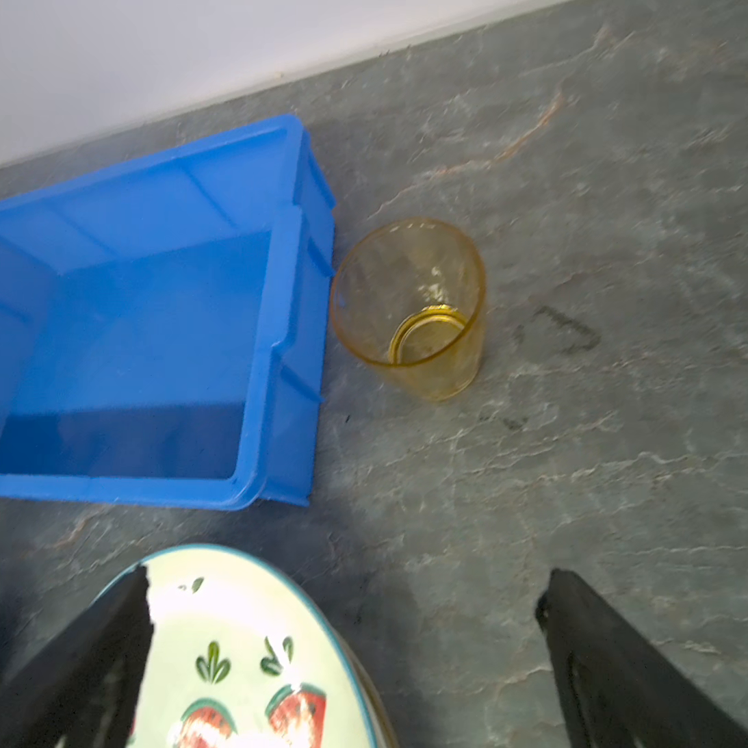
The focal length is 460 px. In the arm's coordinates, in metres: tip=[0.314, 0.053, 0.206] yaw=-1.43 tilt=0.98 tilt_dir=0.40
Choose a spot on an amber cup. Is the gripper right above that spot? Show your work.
Amber cup: pixel (416, 310)
Going straight down, the gripper lands at: (471, 587)
Offset right in the image ≈ -0.015 m
Offset up in the image ≈ 0.162 m
Image right, in the arm's axes = (cos(yaw), sin(yaw)) = (cos(-1.43), sin(-1.43)) = (0.140, -0.990)
Image up, in the arm's axes = (-sin(yaw), cos(yaw)) = (0.990, 0.140)
Move = offset right × image right + offset up × image up = -0.015 × (0.140, -0.990) + 0.162 × (0.990, 0.140) = (0.158, 0.038) m
Target = tip + move = (0.314, 0.053) + (0.158, 0.038) = (0.472, 0.091) m
Distance to move = √(0.158² + 0.038²) = 0.163 m
Lined up (within 0.02 m)? 0.163 ≥ 0.02, so no
